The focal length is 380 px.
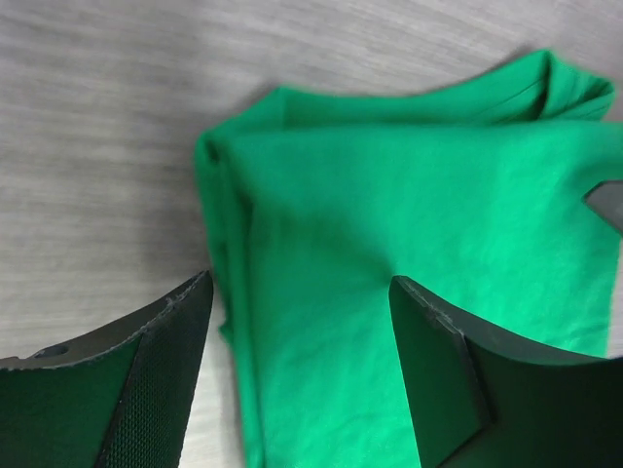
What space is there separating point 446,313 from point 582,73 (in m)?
0.169

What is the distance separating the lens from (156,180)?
13.2 centimetres

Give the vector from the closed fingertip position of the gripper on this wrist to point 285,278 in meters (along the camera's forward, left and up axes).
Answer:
(-0.008, 0.007, 0.003)

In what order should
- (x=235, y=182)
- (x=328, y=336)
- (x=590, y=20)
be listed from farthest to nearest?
1. (x=590, y=20)
2. (x=328, y=336)
3. (x=235, y=182)

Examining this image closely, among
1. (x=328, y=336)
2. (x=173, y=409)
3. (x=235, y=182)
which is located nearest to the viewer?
(x=173, y=409)

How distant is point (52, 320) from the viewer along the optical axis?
13.2 cm

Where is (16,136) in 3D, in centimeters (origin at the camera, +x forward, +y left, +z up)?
(11.2, 8.8, 3.0)

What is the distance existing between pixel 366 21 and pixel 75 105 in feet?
0.348

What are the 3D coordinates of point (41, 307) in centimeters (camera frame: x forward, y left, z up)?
(13.0, 9.3, -2.4)

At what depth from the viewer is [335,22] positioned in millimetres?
140

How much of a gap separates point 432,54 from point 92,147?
5.36 inches

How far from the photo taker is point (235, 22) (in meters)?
0.127

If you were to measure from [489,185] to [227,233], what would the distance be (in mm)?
115

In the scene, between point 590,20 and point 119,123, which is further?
point 590,20

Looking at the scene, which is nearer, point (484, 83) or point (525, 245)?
point (484, 83)

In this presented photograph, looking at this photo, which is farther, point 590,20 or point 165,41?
point 590,20

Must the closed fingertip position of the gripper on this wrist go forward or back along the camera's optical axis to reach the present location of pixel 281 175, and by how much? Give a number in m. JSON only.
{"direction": "back", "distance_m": 0.019}

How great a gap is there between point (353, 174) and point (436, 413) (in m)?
0.082

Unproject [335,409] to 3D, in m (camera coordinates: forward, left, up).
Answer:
(0.165, -0.010, -0.075)

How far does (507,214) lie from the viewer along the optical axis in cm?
17.9

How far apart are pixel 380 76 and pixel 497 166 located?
0.213ft

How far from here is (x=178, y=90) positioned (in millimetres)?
126

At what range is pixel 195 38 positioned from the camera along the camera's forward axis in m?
0.123

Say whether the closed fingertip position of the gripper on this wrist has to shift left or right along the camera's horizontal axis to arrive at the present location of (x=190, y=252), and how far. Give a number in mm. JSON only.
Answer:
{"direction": "left", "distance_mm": 43}

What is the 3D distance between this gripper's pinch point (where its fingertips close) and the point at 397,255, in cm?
4.1

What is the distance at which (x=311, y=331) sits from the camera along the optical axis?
0.151 metres

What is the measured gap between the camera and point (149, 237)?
137 mm
